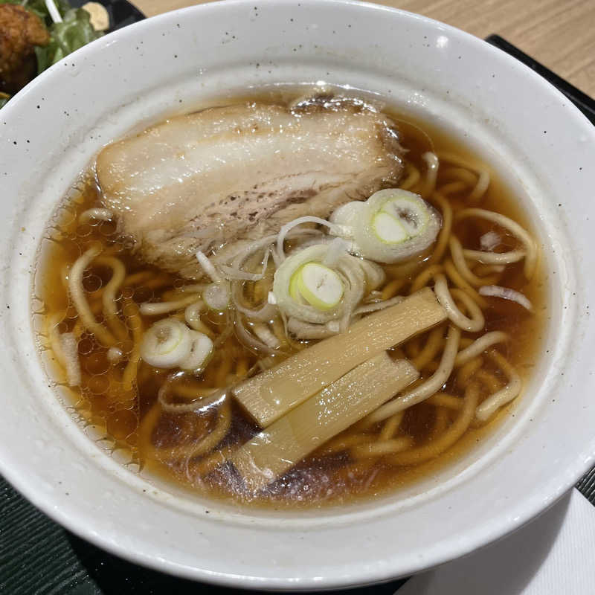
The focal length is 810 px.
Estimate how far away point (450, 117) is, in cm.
29.8
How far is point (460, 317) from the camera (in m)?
0.26
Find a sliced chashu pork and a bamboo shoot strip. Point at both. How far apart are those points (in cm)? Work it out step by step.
Sliced chashu pork: at (242, 173), depth ≈ 27.7 cm
Bamboo shoot strip: at (335, 356), depth ≈ 25.0 cm
Offset across the image ≈ 6.7 cm
Depth offset = 27.7 - 25.0 = 2.7 cm
Distance = sqrt(offset across the image^2 + depth offset^2) = sqrt(6.7^2 + 2.7^2) = 7.2 cm
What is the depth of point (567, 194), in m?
0.27
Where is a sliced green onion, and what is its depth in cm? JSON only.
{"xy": [388, 225], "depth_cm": 26.9}
